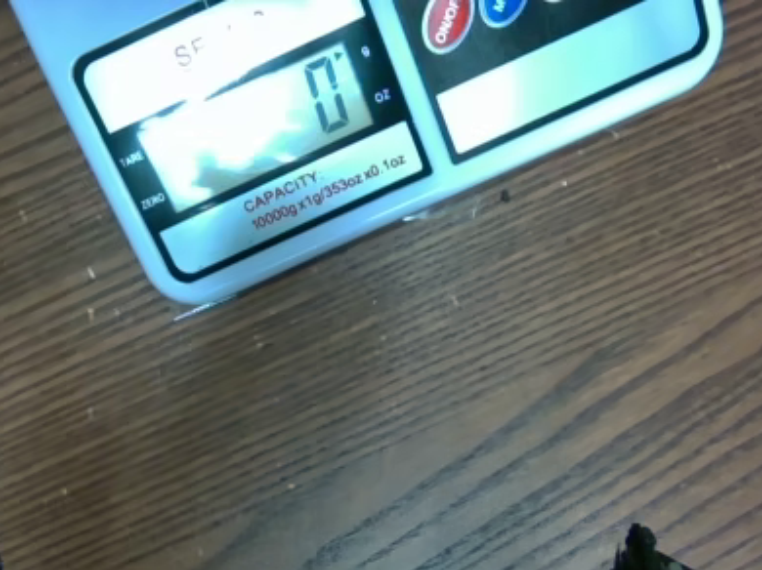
Horizontally speaking, does the display @ x=231, y=135 need to move left or right to be in the middle of the image?
Answer: Right
Hey, the place where the display @ x=231, y=135 is: how would the scale @ x=284, y=120 have to move to get there, in the camera's left/right, up/down and forward/back?
Answer: Left by 1.2 cm / down by 0.4 cm / back by 0.0 cm
Assess: is the display @ x=231, y=135 too wide for a finger spread of 4 cm? Reply YES or NO.
Answer: NO
